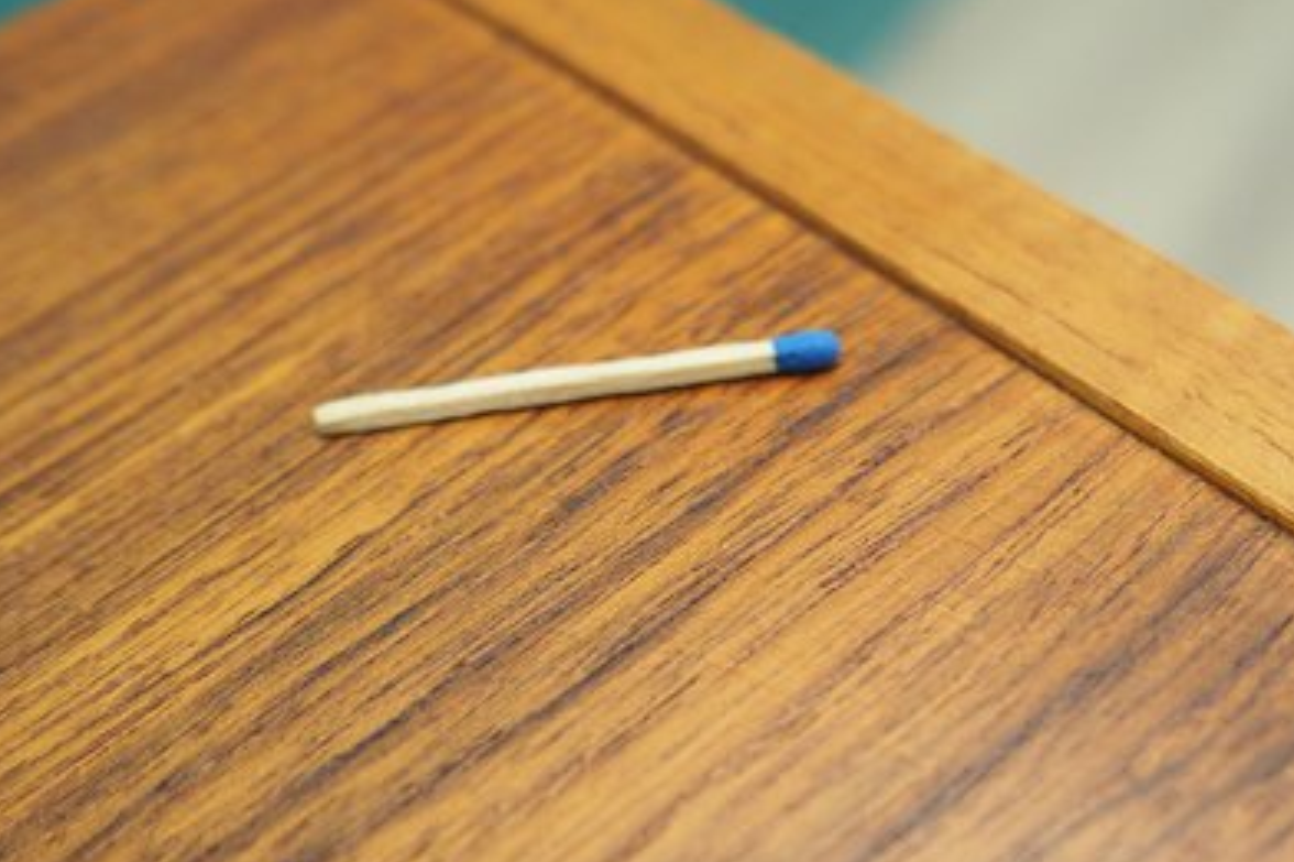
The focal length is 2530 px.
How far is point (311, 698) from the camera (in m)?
0.190
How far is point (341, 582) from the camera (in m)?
0.197
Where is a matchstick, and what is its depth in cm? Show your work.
Position in the image: (579, 384)
Endpoints: (315, 417), (836, 345)
Span in the image = sqrt((836 - 315)**2 + (417 - 345)**2) = 526 px
Actual span ~ 4.3 cm
Depth = focal length * actual span / span in the image = 2530 * 4.3 / 526 = 20.7 cm
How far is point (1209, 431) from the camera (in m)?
0.195
